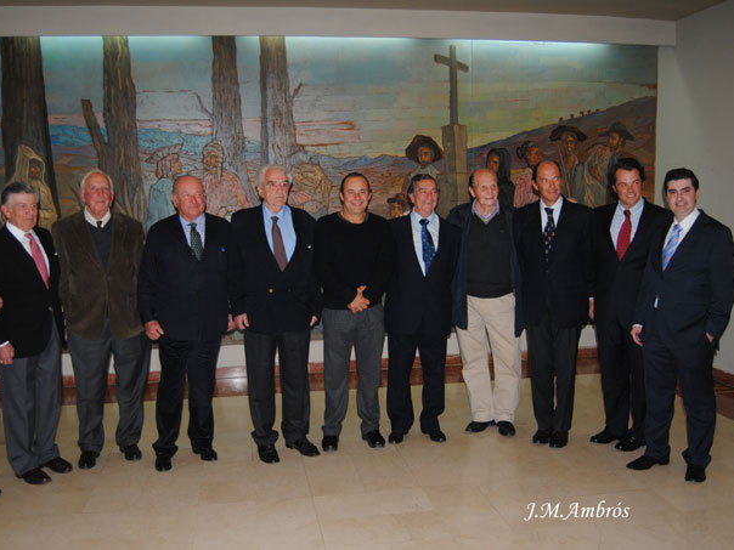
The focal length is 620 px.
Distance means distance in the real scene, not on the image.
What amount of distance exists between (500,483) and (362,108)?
399 centimetres

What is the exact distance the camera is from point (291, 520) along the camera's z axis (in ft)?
10.9

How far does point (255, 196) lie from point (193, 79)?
1253 millimetres

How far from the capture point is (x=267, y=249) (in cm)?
400

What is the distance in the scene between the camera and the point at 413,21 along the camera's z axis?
244 inches

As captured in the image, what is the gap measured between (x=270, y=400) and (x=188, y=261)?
105 centimetres

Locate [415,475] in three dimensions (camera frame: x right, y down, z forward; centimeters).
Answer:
(30, 124, 386)

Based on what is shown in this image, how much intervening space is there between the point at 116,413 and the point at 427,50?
4.52m

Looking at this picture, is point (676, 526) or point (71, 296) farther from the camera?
point (71, 296)

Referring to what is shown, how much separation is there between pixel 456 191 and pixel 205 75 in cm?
275

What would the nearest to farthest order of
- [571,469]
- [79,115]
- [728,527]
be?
[728,527] → [571,469] → [79,115]

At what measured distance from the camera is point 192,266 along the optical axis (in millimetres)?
3919

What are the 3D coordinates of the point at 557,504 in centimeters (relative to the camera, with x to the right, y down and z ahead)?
(105, 127, 344)

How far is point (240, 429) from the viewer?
15.8 ft

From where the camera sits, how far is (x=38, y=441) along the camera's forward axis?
3986 mm

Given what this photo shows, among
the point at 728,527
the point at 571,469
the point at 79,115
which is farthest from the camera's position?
the point at 79,115

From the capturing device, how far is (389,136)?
6357 millimetres

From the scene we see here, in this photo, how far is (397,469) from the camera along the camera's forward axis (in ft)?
13.0

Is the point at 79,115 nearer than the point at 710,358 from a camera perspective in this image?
No

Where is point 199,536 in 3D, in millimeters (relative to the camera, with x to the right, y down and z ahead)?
(-849, 1328, 3165)

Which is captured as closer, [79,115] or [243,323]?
[243,323]

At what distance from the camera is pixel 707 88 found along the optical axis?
620 cm

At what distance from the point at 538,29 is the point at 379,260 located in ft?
12.2
